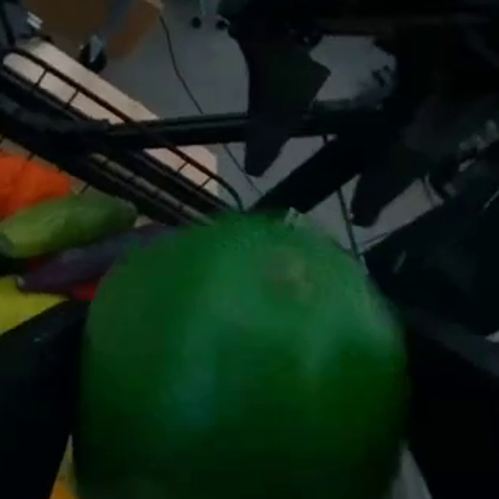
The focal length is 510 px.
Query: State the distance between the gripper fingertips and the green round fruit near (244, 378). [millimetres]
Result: That's about 35 mm.
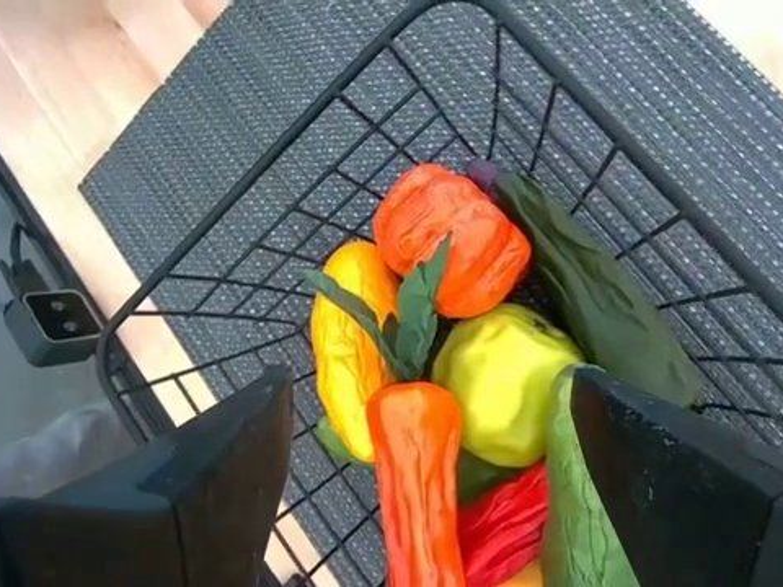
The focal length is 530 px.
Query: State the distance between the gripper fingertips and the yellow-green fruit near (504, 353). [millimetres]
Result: That's about 128 mm.
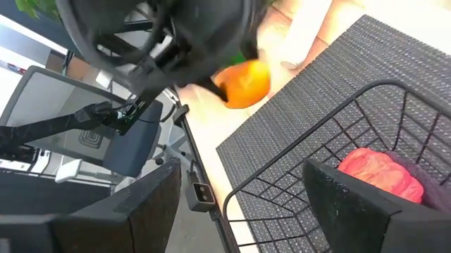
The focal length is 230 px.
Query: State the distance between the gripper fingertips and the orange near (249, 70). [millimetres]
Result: That's about 166 mm.
